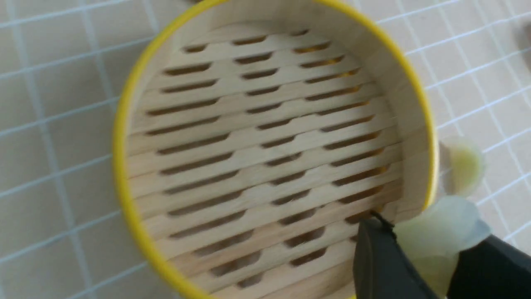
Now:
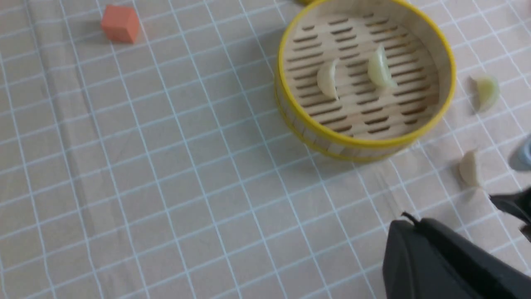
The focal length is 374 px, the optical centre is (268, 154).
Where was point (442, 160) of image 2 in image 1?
hidden
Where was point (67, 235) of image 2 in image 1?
out of view
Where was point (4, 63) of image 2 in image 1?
out of view
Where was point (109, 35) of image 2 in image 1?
out of view
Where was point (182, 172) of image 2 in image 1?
out of view
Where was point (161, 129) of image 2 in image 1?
out of view
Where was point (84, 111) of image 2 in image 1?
out of view
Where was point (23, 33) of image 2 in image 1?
out of view
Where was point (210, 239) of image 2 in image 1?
out of view
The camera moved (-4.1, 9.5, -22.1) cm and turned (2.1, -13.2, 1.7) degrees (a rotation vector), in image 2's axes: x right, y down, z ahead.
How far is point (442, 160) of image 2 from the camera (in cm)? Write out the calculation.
In image 1: hidden, so can't triangulate
Depth by eye: about 50.9 cm
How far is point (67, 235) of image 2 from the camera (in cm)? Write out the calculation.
In image 1: out of view, so can't triangulate
Depth by eye: about 44.8 cm
